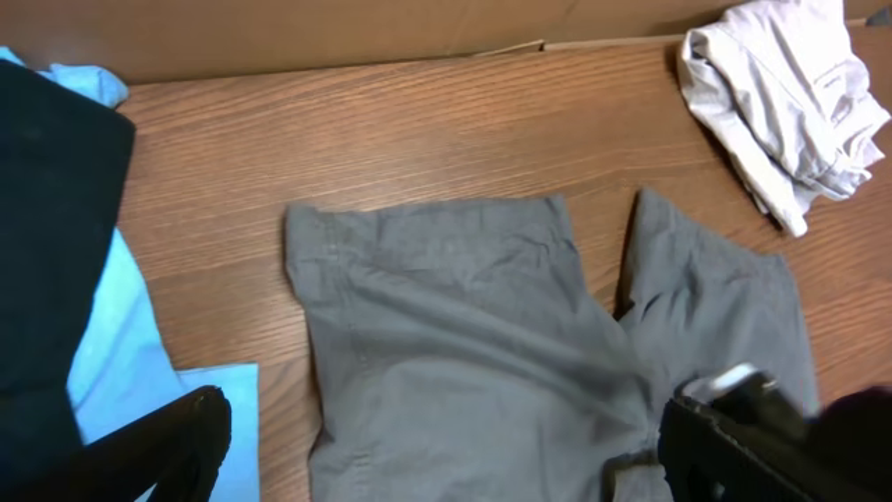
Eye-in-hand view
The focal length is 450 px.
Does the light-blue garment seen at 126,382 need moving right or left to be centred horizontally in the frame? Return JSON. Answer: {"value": "right"}
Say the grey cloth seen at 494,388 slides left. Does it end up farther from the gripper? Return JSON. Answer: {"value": false}
